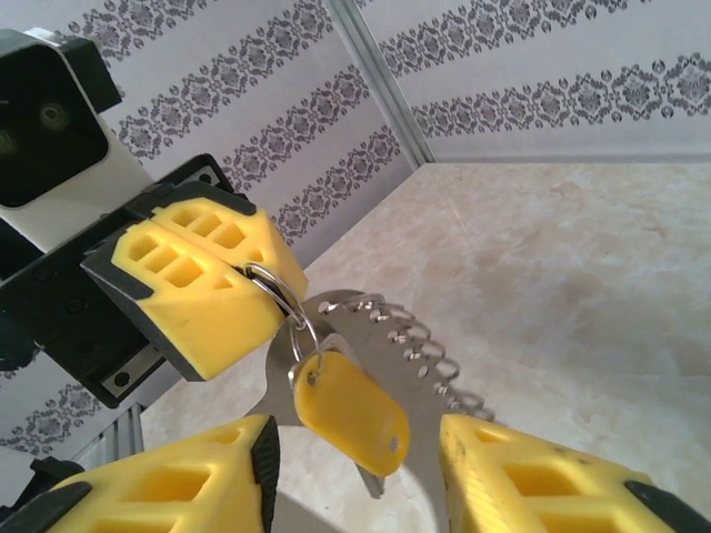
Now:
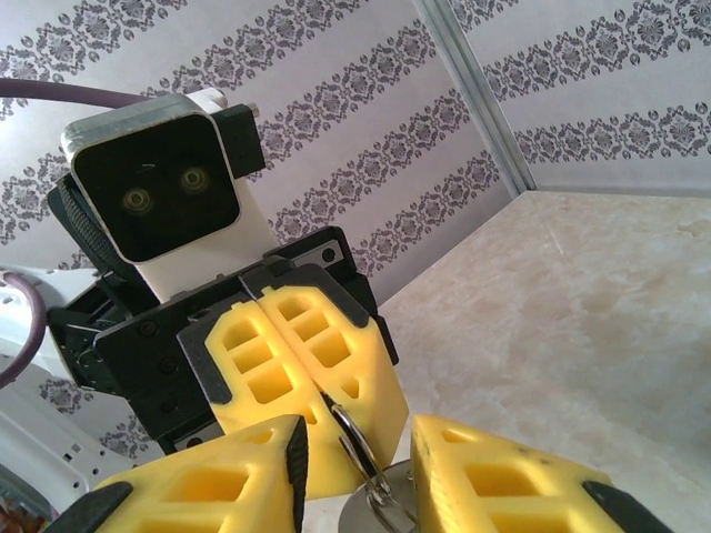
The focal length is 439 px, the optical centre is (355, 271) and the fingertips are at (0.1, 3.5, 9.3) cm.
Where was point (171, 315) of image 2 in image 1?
[65, 256]
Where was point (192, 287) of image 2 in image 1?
[76, 231]
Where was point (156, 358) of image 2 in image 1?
[60, 300]
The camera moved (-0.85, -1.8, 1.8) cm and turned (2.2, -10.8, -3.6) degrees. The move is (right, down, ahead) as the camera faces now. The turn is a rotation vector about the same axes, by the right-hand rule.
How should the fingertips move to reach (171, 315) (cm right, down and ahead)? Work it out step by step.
Match in image 1: (65, 256)
Lens distortion: small
With the camera's turn undone = (65, 256) rotated by (-2.2, 10.8, 3.6) degrees = (173, 260)
Parallax in y = 260 − 315 = -55 px
Pixels from centre = 260 − 271 = -11 px
Depth = (focal length × move down − pixels from centre × move ahead) ÷ parallax = (439 × (-1.8) − (-11) × 1.8) ÷ (-55) = (-790.2 − (-19.8)) ÷ (-55) = -770.4 ÷ (-55) = 14.0 cm
Right of the camera = (x − centre x) × depth ÷ focal length = (171 − 355) × 14.0 ÷ 439 = -5.9 cm
Down from the camera = (y − centre y) × depth ÷ focal length = (315 − 271) × 14.0 ÷ 439 = 1.4 cm
Offset = (right, down, depth) − fingertips = (-5.9, 1.4, 14.0) − (0.1, 3.5, 9.3) = (-6.0, -2.1, 4.7) cm
Between the fingers? no
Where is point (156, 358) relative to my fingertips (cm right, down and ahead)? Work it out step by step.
Match in image 1: (60, 300)
Lens distortion: small
With the camera's turn undone = (60, 300) rotated by (-2.2, 10.8, 3.6) degrees = (166, 299)
Parallax in y = 299 − 358 = -59 px
Pixels from centre = 299 − 271 = 28 px
Depth = (focal length × move down − pixels from centre × move ahead) ÷ parallax = (439 × (-1.8) − 28 × 1.8) ÷ (-59) = (-790.2 − 50.4) ÷ (-59) = -840.6 ÷ (-59) = 14.2 cm
Right of the camera = (x − centre x) × depth ÷ focal length = (156 − 355) × 14.2 ÷ 439 = -6.4 cm
Down from the camera = (y − centre y) × depth ÷ focal length = (358 − 271) × 14.2 ÷ 439 = 2.8 cm
Offset = (right, down, depth) − fingertips = (-6.4, 2.8, 14.2) − (0.1, 3.5, 9.3) = (-6.5, -0.7, 4.9) cm
Between the fingers? no
